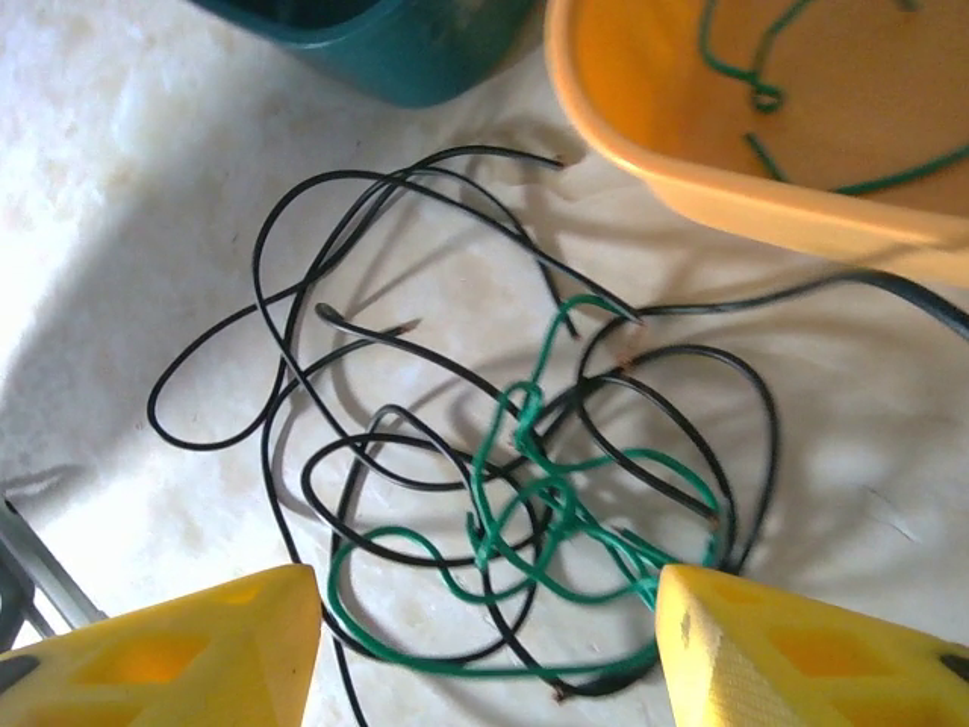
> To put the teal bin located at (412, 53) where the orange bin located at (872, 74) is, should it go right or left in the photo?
right
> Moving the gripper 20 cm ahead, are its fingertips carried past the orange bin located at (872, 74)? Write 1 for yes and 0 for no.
1
